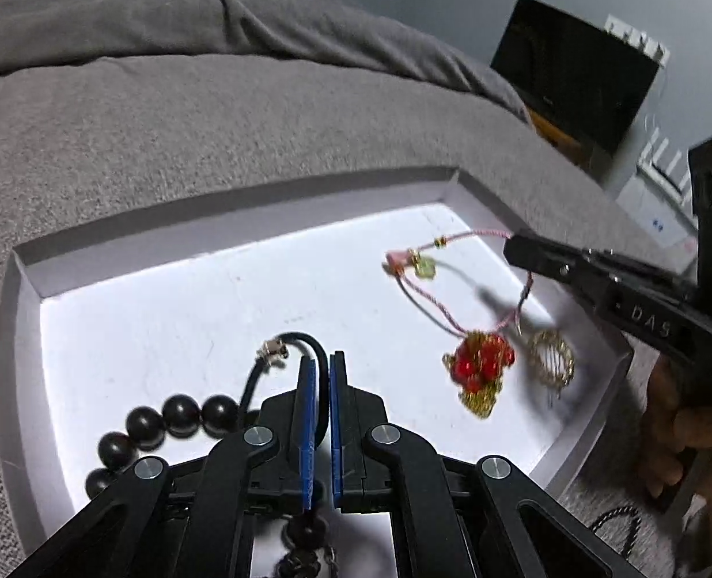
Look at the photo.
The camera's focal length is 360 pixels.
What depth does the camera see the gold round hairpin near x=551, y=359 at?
about 19.6 cm

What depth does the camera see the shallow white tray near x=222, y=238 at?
about 17.3 cm

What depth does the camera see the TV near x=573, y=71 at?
about 101.8 cm

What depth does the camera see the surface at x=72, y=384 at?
about 10.7 cm

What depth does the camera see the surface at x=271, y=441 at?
about 7.4 cm

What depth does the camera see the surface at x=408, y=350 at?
about 17.4 cm

